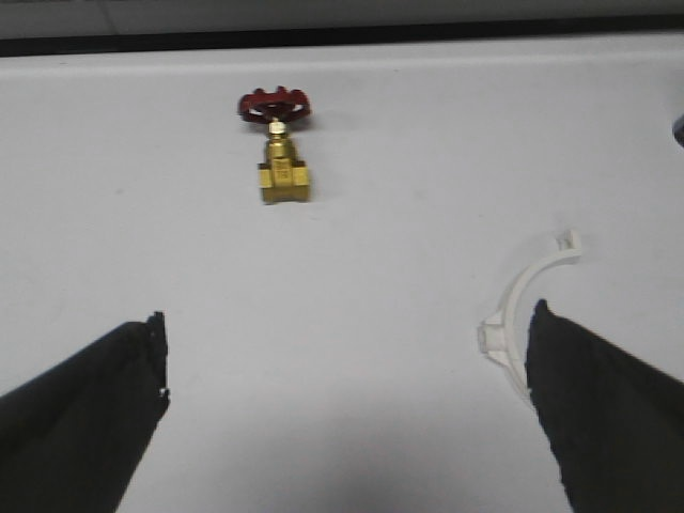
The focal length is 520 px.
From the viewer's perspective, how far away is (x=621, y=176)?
0.409 meters

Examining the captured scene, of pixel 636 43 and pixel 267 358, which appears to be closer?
pixel 267 358

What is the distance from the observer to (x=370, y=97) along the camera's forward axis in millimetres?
416

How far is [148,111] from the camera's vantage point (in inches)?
15.55

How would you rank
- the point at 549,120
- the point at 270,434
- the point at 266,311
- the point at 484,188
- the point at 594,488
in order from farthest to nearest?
the point at 549,120
the point at 484,188
the point at 266,311
the point at 270,434
the point at 594,488

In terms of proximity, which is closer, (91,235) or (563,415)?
(563,415)

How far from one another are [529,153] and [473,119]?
51 mm

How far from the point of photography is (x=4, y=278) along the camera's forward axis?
13.52 inches

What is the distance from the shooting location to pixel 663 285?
1.246ft

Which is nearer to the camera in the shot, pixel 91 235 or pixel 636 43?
pixel 91 235

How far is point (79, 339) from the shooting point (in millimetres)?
334

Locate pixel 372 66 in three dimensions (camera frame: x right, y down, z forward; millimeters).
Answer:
(24, -134, 426)

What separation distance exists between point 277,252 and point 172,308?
0.078 m

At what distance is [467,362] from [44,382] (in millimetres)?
310

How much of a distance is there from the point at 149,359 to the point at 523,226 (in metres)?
0.340

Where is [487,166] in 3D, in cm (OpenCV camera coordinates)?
(11.1, -5.1, 40.3)

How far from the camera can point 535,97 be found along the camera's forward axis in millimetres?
429

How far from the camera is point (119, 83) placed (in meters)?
0.401

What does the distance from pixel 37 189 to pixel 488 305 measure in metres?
0.323

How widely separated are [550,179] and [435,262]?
0.117 meters

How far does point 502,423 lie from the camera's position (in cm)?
33.7

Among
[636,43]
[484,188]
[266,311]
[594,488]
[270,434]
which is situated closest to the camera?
[594,488]

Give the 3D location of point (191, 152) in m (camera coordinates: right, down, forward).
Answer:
(-0.111, -0.059, 0.386)
